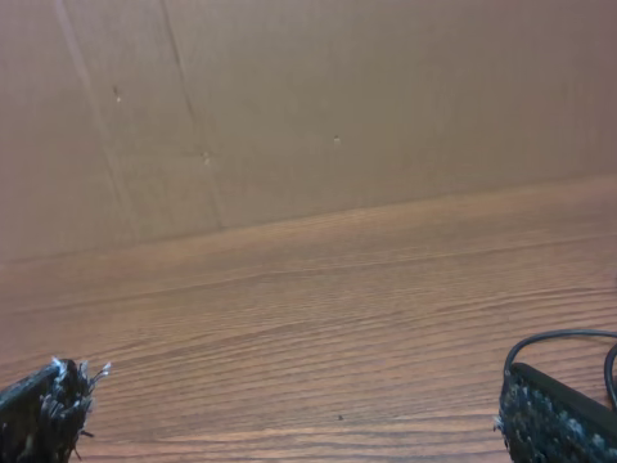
How far away does the point at (414, 211) sit from the point where this was shot, in cm? Round it. Just the number.

60

what depth is the point at (531, 435) at
Answer in cm. Round it. Just the number.

9

Compute the depth of the point at (607, 317) in camera coordinates. Answer in cm. Round it. Just the number.

35

From this vantage point, how far off is the point at (589, 412), in cm? Round it. Just the number.

7

How far is the point at (414, 211) from the point at (607, 317), in cm? Round it. Just the number.

28

From where this photo was taken, how far away is the point at (437, 180), in cm? Round it. Just the number.

62

Determine whether the point at (278, 144) is positioned farther from the camera than the point at (126, 299). Write 1 for yes and 0 for no.

1

Any idea how far the point at (126, 299) is from the point at (437, 180), in cm? Round it. Just the number.

46

